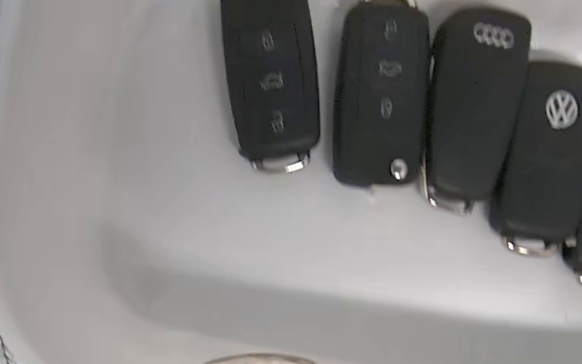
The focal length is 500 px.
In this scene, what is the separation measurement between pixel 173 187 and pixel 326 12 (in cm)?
8.9

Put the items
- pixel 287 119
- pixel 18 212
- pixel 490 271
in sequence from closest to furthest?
pixel 18 212
pixel 287 119
pixel 490 271

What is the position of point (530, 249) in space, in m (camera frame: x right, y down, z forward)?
(0.094, 0.027, 0.207)

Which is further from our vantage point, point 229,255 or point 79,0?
point 229,255

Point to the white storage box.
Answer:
(60, 145)

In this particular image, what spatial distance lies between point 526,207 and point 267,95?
0.105m

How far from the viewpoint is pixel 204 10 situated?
0.213 meters

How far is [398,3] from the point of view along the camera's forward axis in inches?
8.20

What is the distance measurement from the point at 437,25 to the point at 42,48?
0.144 metres

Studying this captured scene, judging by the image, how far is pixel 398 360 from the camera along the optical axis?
0.204 metres

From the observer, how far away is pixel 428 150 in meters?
0.200

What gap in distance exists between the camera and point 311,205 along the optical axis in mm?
207

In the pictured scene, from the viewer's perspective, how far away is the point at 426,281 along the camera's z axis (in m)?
0.210

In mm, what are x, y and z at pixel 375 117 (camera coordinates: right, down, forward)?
(30, -20, 197)

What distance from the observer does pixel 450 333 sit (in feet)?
0.683

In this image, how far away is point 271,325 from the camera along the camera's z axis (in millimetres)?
199

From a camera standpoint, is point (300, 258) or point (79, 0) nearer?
point (79, 0)

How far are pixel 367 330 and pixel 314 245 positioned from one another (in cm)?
3.9
